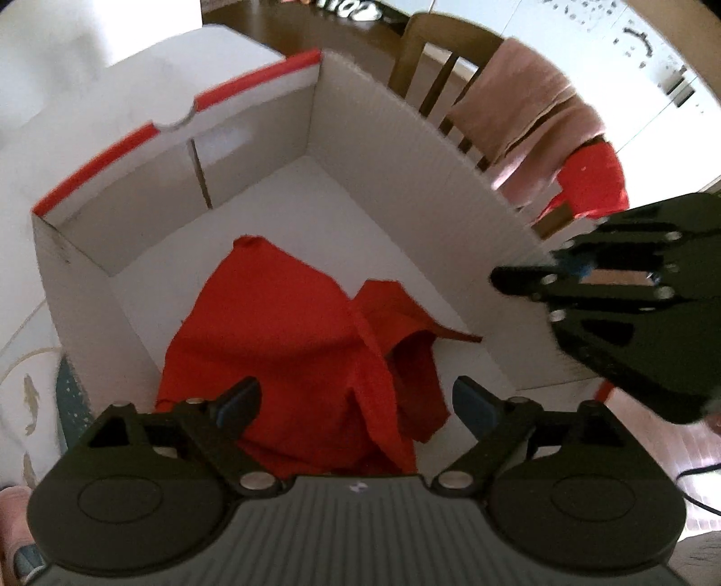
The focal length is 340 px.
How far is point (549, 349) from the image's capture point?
0.18m

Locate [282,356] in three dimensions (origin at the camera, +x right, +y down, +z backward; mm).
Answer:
(-38, 29, -171)

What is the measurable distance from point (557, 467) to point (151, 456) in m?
0.09

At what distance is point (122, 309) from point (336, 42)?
6.337ft

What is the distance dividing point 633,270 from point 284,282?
19.2cm

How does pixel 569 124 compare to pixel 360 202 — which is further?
pixel 569 124

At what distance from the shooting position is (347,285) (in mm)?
245

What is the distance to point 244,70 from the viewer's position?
304 mm

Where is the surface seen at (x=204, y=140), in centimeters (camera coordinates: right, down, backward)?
(-9.4, -9.8, -17.7)

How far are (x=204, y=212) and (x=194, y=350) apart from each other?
11.5 centimetres

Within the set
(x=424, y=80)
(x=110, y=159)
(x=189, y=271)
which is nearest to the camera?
(x=110, y=159)

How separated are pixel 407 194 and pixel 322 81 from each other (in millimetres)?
101

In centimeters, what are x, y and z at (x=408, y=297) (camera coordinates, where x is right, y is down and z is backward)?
(3.5, -0.2, -23.2)

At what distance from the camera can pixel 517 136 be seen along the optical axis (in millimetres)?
461

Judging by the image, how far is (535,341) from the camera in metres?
0.19

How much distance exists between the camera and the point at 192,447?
0.242 ft

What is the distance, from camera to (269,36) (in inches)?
56.14

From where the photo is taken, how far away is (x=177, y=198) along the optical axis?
0.20 m

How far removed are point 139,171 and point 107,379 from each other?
117 mm

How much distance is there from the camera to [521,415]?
0.09 meters

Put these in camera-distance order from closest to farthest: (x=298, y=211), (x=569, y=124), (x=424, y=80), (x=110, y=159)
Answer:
(x=110, y=159) < (x=298, y=211) < (x=569, y=124) < (x=424, y=80)

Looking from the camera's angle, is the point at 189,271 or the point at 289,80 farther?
the point at 189,271

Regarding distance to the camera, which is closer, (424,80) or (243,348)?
(243,348)
